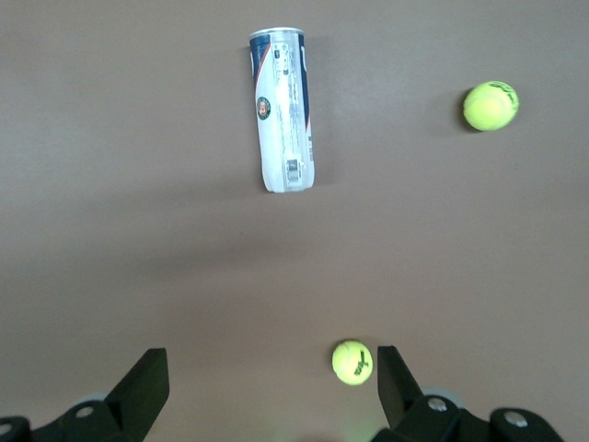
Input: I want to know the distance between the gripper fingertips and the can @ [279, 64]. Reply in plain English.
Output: About 38.9 cm.
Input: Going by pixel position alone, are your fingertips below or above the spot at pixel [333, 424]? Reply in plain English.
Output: In the shot, the fingertips are above the spot at pixel [333, 424].
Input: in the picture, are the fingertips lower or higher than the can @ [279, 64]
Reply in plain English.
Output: In the picture, the fingertips appear lower than the can @ [279, 64].
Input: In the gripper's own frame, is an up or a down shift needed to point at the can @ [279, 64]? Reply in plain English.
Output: Shift up.
